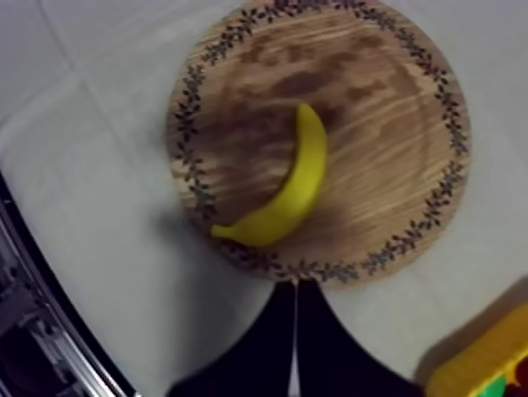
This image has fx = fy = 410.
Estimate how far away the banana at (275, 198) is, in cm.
36.3
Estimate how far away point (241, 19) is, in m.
0.38
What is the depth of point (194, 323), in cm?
37.3
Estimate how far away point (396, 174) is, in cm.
40.1
